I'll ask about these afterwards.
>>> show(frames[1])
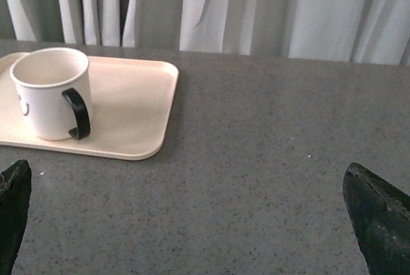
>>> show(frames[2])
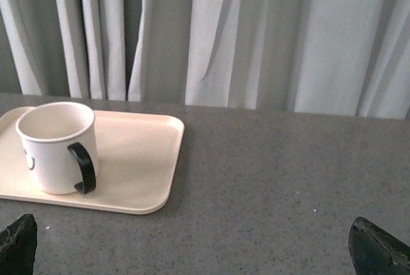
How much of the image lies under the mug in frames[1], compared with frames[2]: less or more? more
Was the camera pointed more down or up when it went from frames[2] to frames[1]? down
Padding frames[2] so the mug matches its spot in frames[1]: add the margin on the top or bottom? bottom
